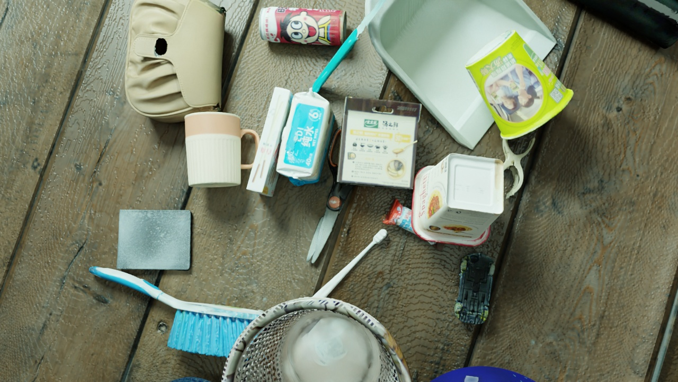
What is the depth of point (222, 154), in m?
0.715
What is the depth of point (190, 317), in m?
0.723
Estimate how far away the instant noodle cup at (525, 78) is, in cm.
68.7
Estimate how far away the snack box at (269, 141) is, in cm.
74.0
